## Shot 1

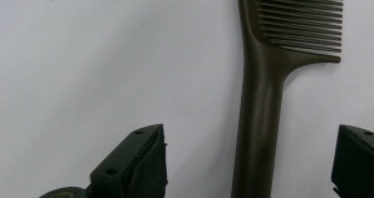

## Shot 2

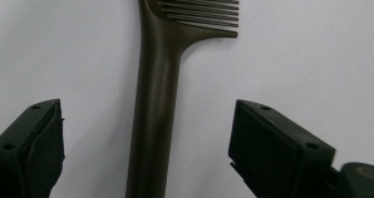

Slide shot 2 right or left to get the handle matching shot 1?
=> right
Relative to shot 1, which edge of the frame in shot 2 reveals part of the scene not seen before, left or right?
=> right
